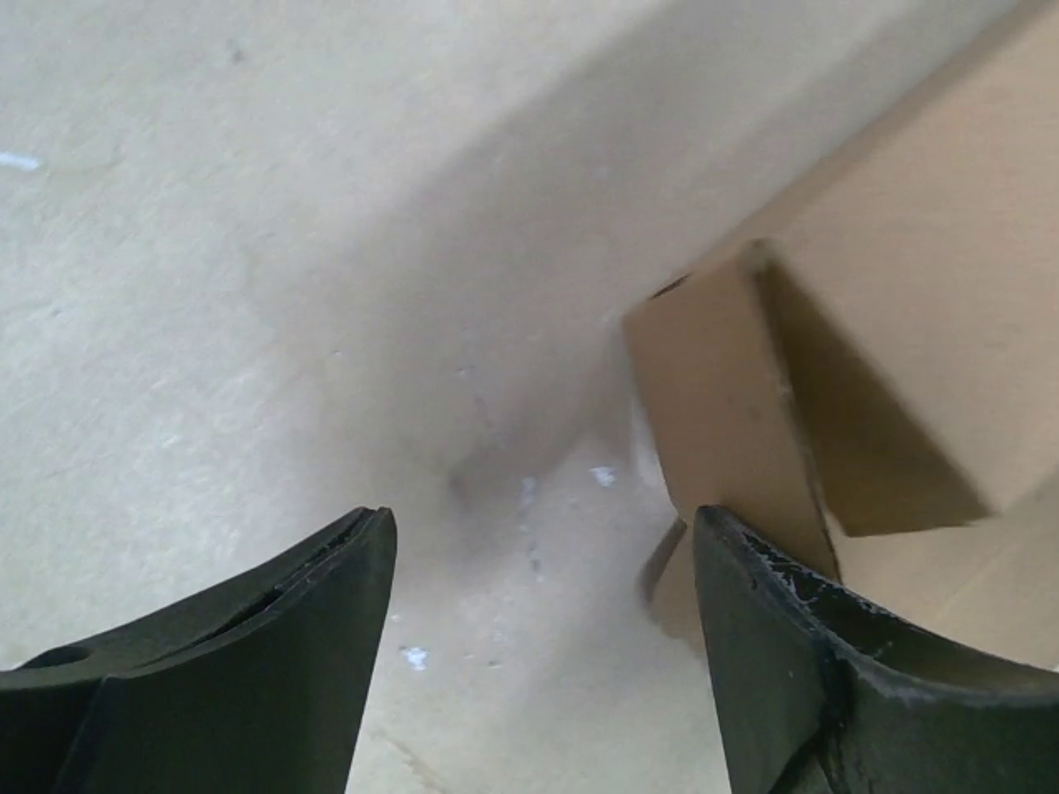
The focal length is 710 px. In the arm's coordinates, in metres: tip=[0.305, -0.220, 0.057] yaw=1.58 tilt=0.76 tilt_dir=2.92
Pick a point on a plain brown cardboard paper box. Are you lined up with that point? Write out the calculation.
Plain brown cardboard paper box: pixel (998, 346)
Where the gripper would land if lowered vertically: (512, 481)
Gap right in the picture ≈ 0.050 m
Gap up in the picture ≈ 0.039 m
Picture right, in the arm's axes = (cos(yaw), sin(yaw)) = (cos(1.58), sin(1.58)) = (-0.009, 1.000)
Picture up, in the arm's axes = (-sin(yaw), cos(yaw)) = (-1.000, -0.009)
Move = gap right × picture right + gap up × picture up = 0.050 × (-0.009, 1.000) + 0.039 × (-1.000, -0.009) = (-0.039, 0.050) m
New position = tip + move = (0.305, -0.220) + (-0.039, 0.050) = (0.266, -0.170) m
Length of the move = √((-0.039)² + 0.050²) = 0.063 m
Lined up (within 0.02 m)? 0.063 ≥ 0.02, so no
